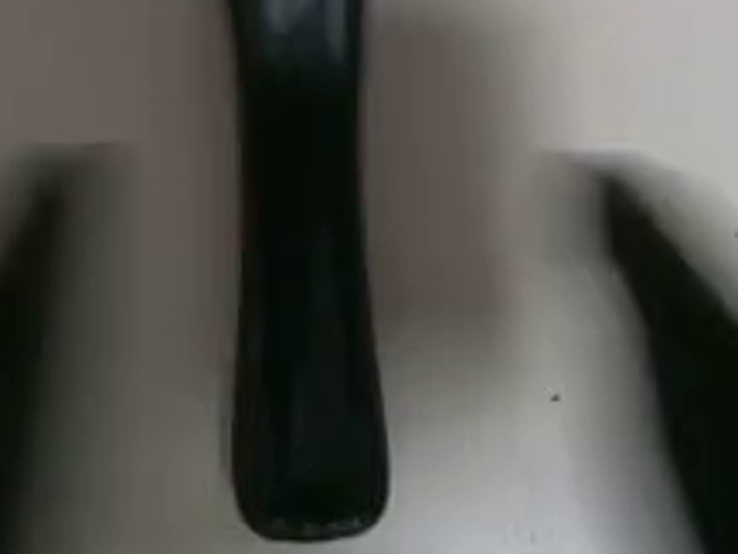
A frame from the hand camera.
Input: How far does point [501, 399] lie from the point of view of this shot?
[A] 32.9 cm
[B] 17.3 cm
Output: B
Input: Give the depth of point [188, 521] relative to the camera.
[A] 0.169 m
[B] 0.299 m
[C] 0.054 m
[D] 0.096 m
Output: A
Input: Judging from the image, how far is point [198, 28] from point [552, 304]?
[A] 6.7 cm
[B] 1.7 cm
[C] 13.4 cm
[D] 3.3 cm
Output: A
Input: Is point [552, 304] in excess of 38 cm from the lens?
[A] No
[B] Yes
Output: A
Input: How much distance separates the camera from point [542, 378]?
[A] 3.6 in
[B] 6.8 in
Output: B
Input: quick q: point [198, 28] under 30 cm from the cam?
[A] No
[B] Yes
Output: B
